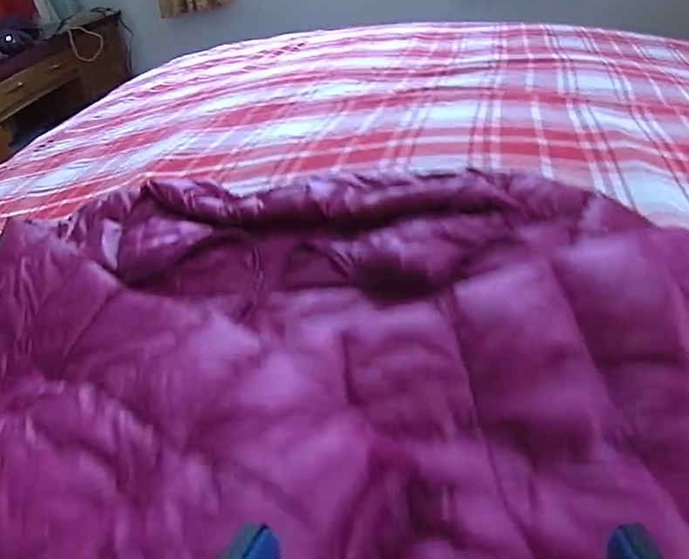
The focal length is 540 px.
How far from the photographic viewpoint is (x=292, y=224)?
0.301m

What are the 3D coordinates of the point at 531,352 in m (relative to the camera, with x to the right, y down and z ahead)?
(0.065, 0.025, 0.178)

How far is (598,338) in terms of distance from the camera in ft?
0.550

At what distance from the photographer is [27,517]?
145mm

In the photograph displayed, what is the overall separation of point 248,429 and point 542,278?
12.5cm

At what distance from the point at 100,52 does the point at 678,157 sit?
2.326m

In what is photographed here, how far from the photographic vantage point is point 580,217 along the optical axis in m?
0.255

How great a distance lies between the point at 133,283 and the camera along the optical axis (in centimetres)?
29.1

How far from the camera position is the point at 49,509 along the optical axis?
0.147 m

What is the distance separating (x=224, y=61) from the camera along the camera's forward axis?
41.28 inches

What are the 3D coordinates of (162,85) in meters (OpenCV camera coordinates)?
(-0.365, -0.392, 0.973)

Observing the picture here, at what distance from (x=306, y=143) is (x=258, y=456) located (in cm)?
37.7

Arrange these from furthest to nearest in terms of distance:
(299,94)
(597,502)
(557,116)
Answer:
(299,94)
(557,116)
(597,502)

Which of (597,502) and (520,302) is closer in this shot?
(597,502)

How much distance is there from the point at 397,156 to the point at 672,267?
27.2cm

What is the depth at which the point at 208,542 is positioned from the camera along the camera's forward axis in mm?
134

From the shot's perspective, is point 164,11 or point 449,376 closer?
point 449,376
